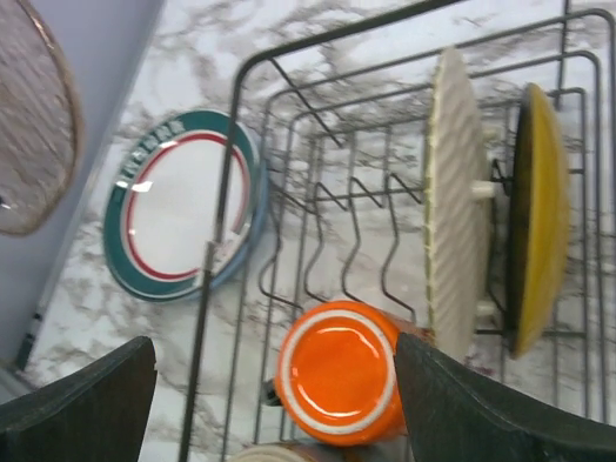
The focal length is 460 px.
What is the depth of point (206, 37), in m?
0.565
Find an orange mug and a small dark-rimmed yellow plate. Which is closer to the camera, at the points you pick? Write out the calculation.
Orange mug: pixel (334, 382), depth ≈ 26.1 cm
Small dark-rimmed yellow plate: pixel (539, 208), depth ≈ 19.1 cm
Compare the depths: 19.1 < 26.1
Closer: small dark-rimmed yellow plate
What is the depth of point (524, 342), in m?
0.224
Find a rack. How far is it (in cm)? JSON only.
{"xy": [342, 134], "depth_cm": 42.8}
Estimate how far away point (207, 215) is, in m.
0.464
